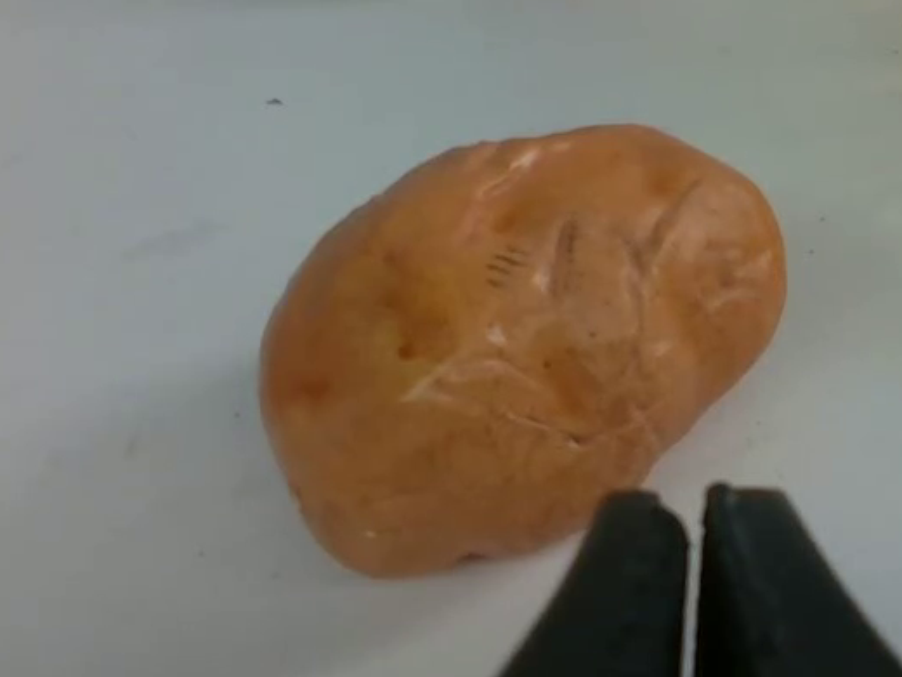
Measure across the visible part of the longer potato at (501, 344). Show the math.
Physical span ~ 9.0 cm
Endpoints: (290, 490), (745, 177)
Span in the image = sqrt((745 - 290)**2 + (490 - 177)**2) = 552 px
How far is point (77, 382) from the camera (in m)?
0.309
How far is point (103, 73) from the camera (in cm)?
38.5
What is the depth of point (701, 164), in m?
0.264
